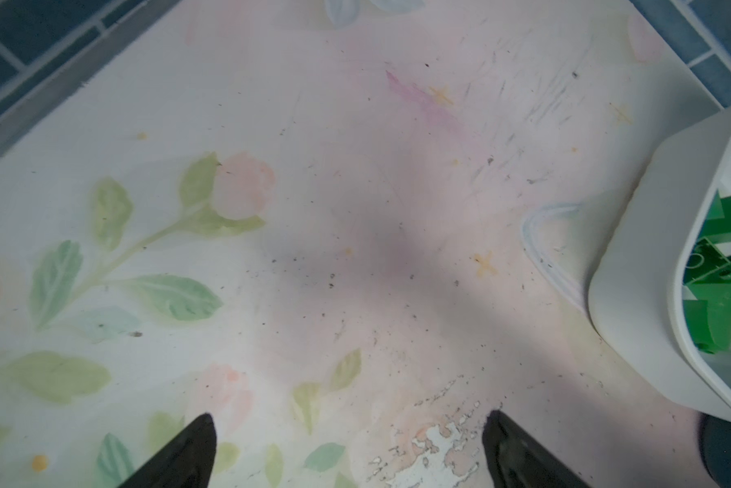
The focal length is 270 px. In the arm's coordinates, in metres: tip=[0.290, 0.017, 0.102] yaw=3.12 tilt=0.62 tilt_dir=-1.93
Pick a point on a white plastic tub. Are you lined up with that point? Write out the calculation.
White plastic tub: at (621, 298)
Going straight down, the gripper lands at: (312, 361)
Gap right in the picture ≈ 0.227 m
Gap up in the picture ≈ 0.040 m
Picture right, in the arm's axes = (cos(yaw), sin(yaw)) = (cos(3.12), sin(3.12)) = (-1.000, 0.022)
Picture up, in the arm's axes = (-sin(yaw), cos(yaw)) = (-0.022, -1.000)
Move = gap right * picture right + gap up * picture up = 0.227 * (-1.000, 0.022) + 0.040 * (-0.022, -1.000) = (-0.228, -0.035) m
Goal = tip + move = (0.290, 0.017) + (-0.228, -0.035) = (0.062, -0.018) m
Distance to move = sqrt((-0.228)^2 + (-0.035)^2) = 0.231 m
Lined up (within 0.02 m)? 0.231 >= 0.02, so no
